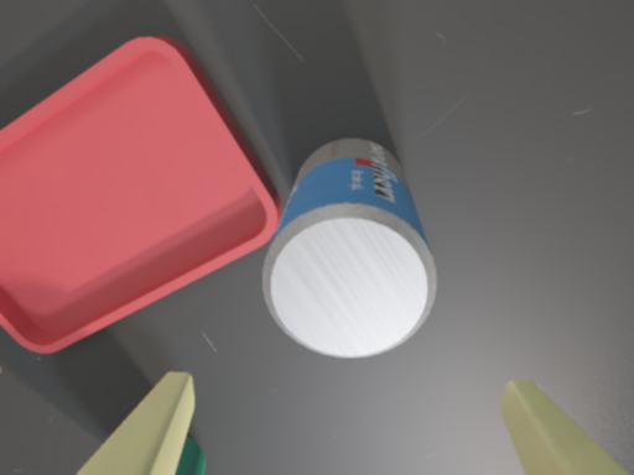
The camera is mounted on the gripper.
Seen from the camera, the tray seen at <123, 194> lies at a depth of 30.3 cm.
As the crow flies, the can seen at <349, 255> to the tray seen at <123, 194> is 18.5 cm.
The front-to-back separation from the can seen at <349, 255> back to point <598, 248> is 12.0 cm.
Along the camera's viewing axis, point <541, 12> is 25.1 cm out.
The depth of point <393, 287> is 18.1 cm.
